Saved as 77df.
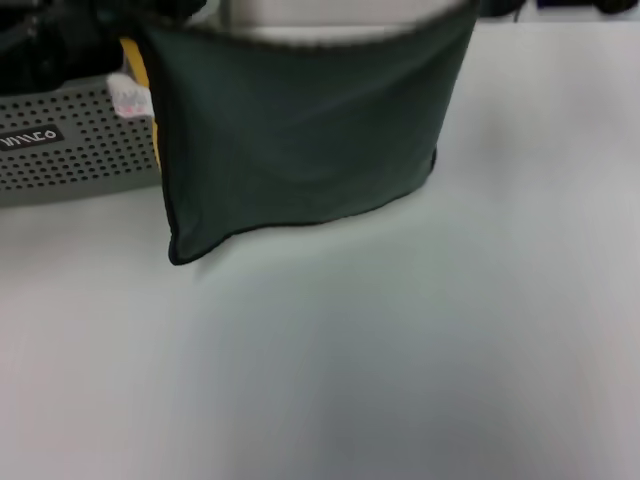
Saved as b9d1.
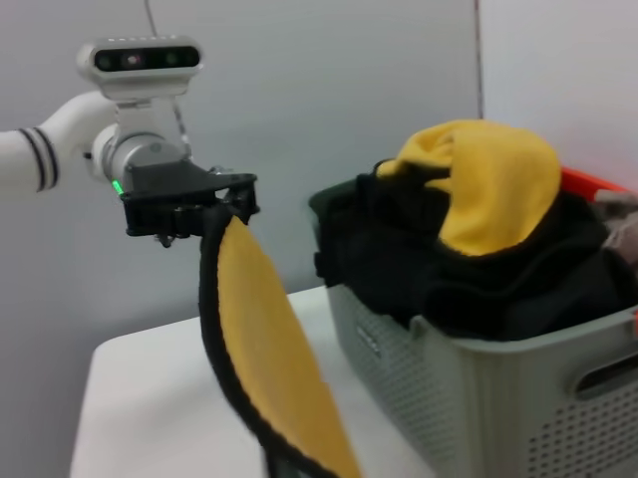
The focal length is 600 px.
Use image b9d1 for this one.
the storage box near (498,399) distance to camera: 41.0 cm
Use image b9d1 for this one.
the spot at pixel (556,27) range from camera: 62.8 cm
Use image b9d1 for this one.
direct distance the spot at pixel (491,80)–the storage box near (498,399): 48.8 cm
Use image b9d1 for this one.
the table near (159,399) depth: 66.4 cm
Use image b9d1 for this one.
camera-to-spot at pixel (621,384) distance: 42.4 cm
